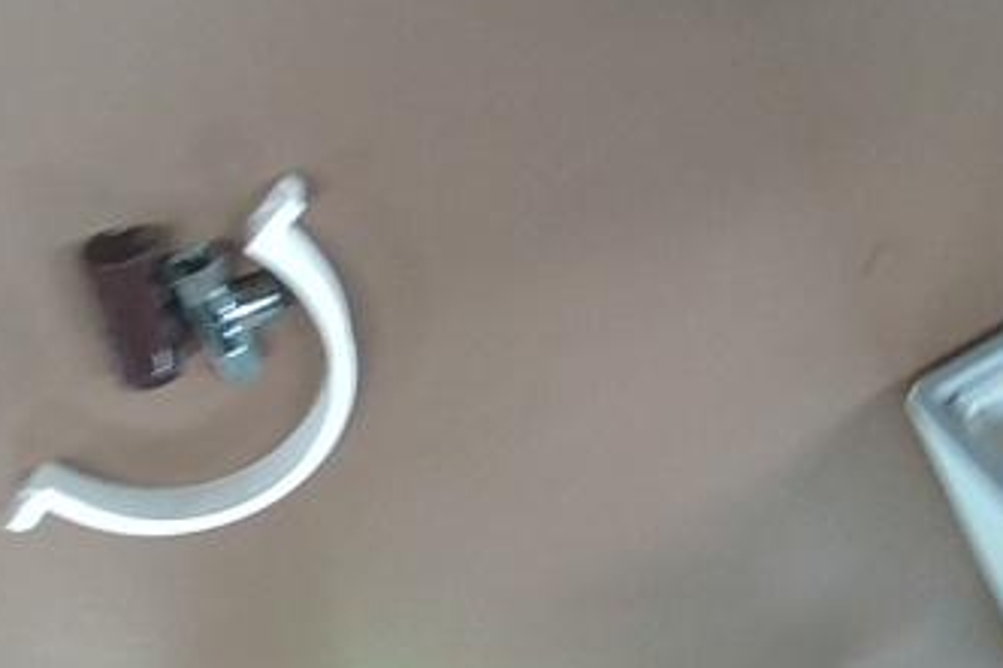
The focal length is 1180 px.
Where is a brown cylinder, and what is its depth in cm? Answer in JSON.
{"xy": [125, 255], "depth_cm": 45.3}
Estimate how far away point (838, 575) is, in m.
0.65
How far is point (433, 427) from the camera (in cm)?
54.7
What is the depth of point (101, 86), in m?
0.44
